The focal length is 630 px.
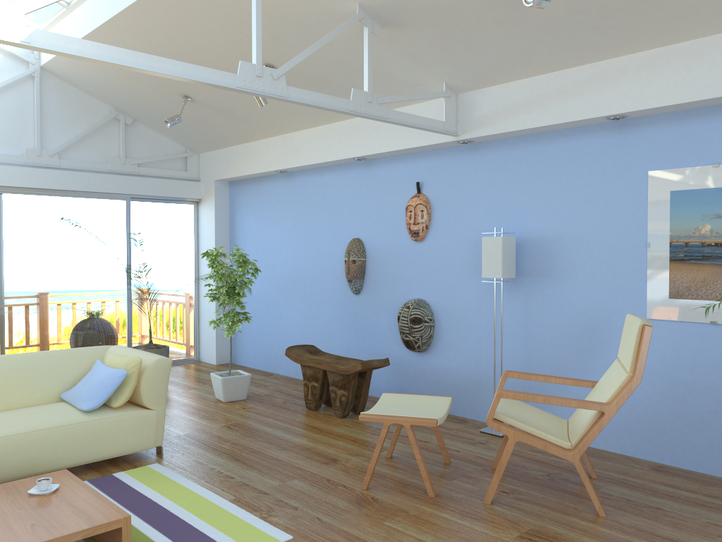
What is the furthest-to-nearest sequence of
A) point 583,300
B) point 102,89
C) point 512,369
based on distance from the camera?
1. point 102,89
2. point 512,369
3. point 583,300

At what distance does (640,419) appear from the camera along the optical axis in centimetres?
405

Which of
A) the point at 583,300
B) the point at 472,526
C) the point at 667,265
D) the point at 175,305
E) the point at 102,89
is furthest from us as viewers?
the point at 175,305

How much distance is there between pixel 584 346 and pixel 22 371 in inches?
149

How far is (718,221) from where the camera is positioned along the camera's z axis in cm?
369

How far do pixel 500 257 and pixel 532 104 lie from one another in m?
1.09

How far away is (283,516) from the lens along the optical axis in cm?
317

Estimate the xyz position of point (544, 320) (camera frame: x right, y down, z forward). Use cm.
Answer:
(133, 36, 453)

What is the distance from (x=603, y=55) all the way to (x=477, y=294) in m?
1.94

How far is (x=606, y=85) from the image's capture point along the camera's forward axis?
3958mm

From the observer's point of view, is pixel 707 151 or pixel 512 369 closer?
pixel 707 151

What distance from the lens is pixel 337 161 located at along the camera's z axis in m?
5.91

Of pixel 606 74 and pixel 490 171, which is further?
pixel 490 171

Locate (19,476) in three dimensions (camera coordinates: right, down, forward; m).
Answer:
(-1.91, 1.14, 3.49)

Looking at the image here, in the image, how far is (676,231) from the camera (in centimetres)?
385

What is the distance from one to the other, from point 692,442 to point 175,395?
4.30m

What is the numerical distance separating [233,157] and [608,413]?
17.1 ft

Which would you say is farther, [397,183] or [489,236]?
[397,183]

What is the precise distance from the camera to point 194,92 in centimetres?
603

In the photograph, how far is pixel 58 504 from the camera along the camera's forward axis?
2.80 meters

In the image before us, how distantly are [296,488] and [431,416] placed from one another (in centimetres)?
87

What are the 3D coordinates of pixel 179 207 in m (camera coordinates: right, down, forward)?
(-2.20, -0.76, 7.58)

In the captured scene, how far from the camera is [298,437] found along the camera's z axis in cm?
454
